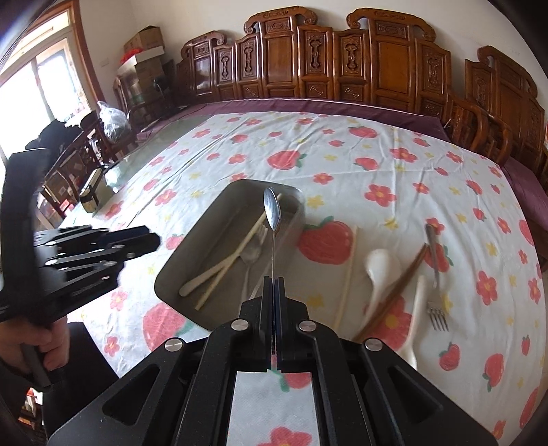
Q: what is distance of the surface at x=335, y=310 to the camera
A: 219 mm.
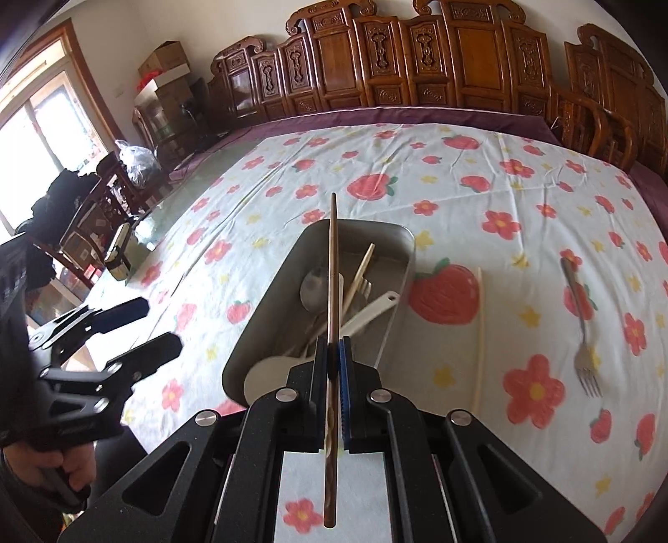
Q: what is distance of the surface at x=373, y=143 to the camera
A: 496 mm.
